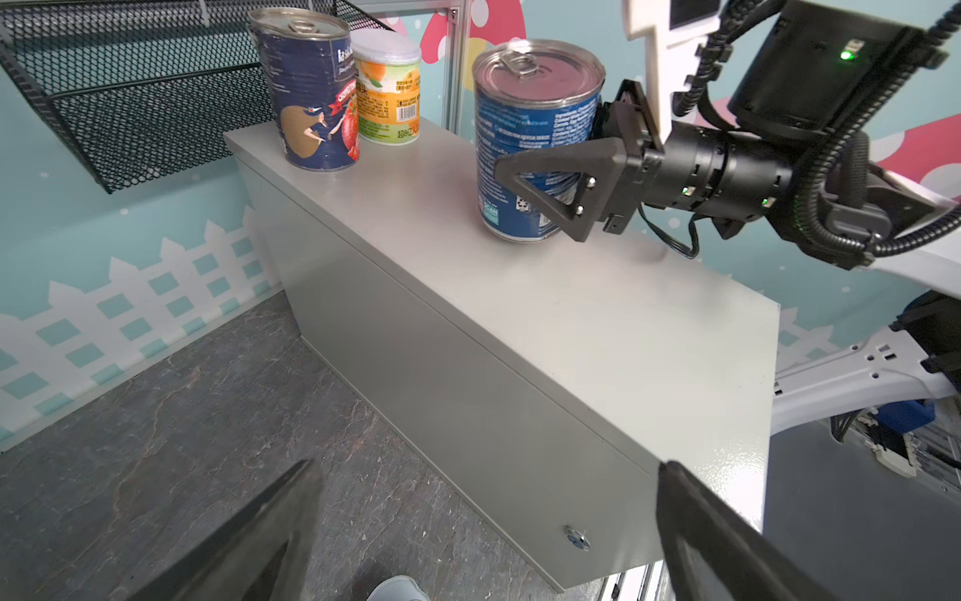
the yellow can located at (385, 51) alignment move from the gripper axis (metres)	left 0.095; up 0.136
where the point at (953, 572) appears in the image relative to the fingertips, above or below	below
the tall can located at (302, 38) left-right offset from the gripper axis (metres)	left 0.139
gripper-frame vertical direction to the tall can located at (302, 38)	up
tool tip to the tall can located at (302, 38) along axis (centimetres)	25.3
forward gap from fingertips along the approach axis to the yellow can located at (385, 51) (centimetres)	33.4
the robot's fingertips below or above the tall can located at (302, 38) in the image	below
